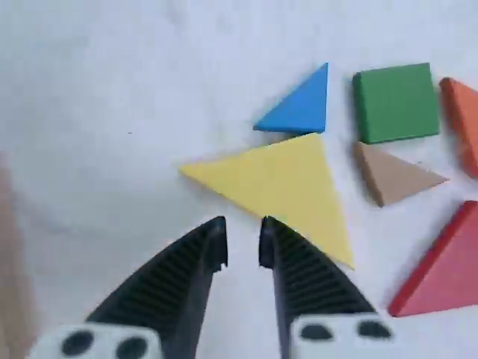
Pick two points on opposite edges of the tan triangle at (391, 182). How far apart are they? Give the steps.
Physical size ≈ 2.4 cm
Edge pixels: (381, 205), (402, 159)
Size in the image = √((402 − 381)² + (205 − 159)²) = 51 px
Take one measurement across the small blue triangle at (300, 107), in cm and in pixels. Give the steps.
Physical size ≈ 2.4 cm
Edge pixels: (288, 93), (322, 132)
Size in the image = √((322 − 288)² + (132 − 93)²) = 52 px
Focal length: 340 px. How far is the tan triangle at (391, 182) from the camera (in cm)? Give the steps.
Distance from the camera = focal length × physical size / size in the image = 340 × 2.4 / 51 = 16.0 cm
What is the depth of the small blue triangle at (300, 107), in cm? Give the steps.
Distance from the camera = focal length × physical size / size in the image = 340 × 2.4 / 52 = 15.7 cm
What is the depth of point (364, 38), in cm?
16.7
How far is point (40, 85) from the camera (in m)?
0.165
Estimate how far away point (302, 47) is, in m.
0.167
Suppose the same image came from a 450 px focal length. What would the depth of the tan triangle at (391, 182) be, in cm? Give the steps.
Distance from the camera = focal length × physical size / size in the image = 450 × 2.4 / 51 = 21.2 cm
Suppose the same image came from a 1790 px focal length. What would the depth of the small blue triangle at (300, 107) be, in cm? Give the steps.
Distance from the camera = focal length × physical size / size in the image = 1790 × 2.4 / 52 = 82.6 cm
